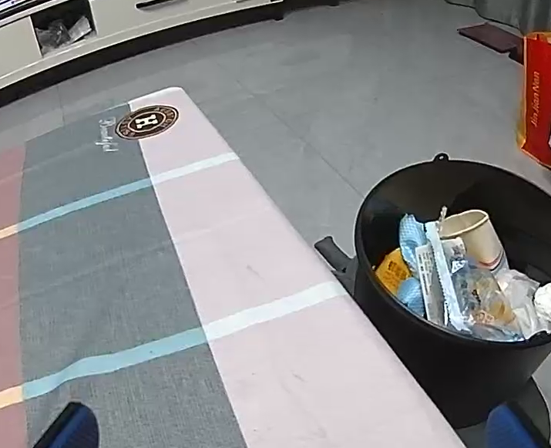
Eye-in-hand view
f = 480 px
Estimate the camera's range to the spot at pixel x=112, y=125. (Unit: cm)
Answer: 58.9 cm
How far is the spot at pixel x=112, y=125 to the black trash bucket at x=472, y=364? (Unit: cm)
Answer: 50.7 cm
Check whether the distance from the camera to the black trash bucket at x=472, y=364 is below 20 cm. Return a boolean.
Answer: false
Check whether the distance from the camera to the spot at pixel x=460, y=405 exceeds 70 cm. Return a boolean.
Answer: false
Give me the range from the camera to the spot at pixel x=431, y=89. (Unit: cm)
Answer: 149.4 cm
